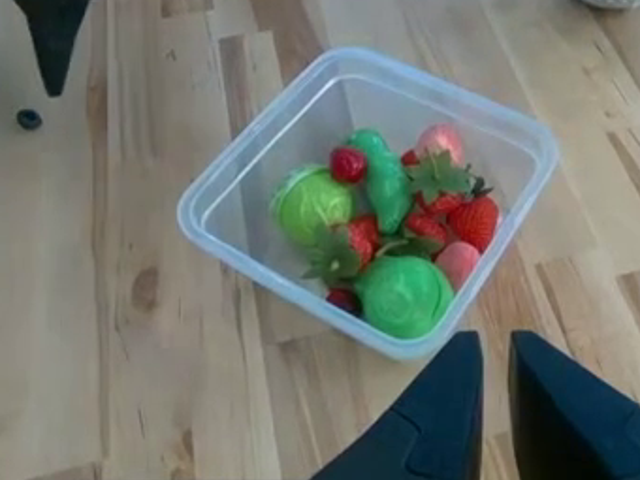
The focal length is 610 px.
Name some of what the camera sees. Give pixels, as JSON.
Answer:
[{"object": "clear tupperware", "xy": [366, 194]}]

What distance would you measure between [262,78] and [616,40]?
11.89 inches

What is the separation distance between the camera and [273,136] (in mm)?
401

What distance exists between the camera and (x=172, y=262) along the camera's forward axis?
42.4cm

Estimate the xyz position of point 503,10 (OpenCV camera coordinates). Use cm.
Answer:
(16.4, -20.6, 53.2)

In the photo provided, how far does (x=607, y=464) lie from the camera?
0.057 m

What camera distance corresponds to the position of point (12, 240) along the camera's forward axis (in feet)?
1.482

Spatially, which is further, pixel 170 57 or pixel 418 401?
pixel 170 57

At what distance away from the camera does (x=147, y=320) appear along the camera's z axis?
15.87 inches

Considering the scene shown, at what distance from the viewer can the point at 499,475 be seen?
0.322 m

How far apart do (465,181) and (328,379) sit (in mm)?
147

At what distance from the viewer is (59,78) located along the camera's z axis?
1.499ft

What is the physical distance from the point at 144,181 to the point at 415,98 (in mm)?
202

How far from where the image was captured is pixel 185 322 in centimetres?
39.8

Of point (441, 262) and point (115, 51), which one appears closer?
point (441, 262)

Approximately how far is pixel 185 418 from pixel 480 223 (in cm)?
20.6

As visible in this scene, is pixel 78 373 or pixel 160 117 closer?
pixel 78 373

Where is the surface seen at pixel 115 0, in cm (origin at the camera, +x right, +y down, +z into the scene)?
(-17.7, -21.2, 58.9)
